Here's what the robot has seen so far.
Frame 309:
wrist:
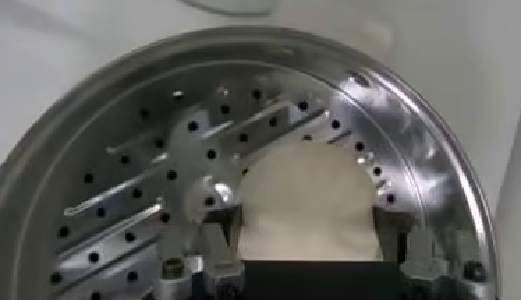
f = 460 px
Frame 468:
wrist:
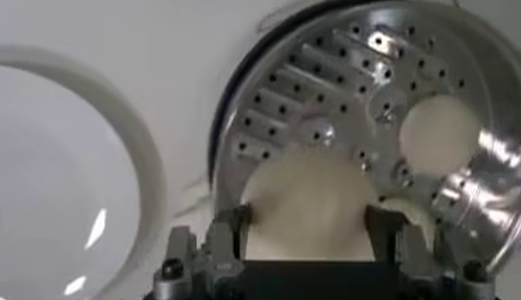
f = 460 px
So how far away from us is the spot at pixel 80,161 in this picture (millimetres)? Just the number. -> 539
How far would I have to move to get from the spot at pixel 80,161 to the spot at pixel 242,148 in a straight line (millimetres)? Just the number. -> 224
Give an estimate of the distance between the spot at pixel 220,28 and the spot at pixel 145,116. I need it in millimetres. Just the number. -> 136
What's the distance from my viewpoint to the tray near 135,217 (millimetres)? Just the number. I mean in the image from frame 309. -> 308
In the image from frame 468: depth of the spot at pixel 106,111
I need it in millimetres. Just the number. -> 533
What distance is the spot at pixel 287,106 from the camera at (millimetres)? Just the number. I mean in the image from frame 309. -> 328
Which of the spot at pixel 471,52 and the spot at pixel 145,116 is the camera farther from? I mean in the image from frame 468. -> spot at pixel 145,116
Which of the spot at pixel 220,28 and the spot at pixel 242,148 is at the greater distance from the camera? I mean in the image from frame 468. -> spot at pixel 220,28
